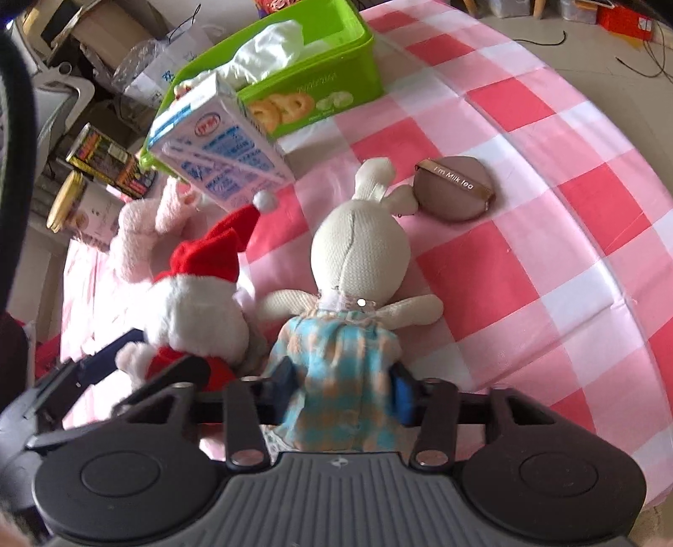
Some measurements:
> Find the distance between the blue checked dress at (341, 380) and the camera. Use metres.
Around 0.116 m.
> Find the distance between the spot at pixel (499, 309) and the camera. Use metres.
Around 0.156 m.
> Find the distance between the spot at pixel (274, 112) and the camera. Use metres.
Around 0.237 m.
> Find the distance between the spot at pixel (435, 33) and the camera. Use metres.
Around 0.244 m.
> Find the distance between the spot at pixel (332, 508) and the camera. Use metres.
Around 0.043 m.
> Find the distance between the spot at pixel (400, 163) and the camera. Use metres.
Around 0.208 m.
